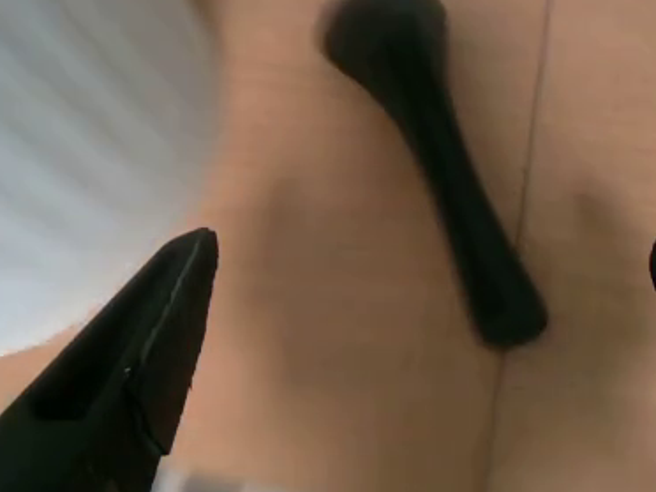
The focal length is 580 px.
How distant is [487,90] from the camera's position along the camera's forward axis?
22.1 centimetres

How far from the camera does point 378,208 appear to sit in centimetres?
21.0

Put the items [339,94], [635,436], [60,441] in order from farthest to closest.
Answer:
[339,94]
[635,436]
[60,441]

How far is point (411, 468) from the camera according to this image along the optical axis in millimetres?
171

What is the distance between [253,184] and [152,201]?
0.037m

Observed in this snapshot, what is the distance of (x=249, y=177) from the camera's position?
8.85 inches

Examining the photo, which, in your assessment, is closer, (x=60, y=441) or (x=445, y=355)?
(x=60, y=441)

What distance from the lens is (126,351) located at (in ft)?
0.301

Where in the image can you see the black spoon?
(434,177)

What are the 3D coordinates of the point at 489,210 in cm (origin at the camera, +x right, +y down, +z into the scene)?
(5.2, -1.1, 18.0)

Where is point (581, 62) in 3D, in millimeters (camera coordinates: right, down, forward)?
(100, -72, 218)

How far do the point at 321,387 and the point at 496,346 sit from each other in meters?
0.057

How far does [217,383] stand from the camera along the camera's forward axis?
0.192m

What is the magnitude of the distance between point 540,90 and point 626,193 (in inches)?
2.05

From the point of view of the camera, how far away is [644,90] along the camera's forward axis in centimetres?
21.0

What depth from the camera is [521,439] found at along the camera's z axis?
0.549 ft

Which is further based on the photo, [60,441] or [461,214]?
[461,214]

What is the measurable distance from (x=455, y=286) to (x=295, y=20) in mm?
137
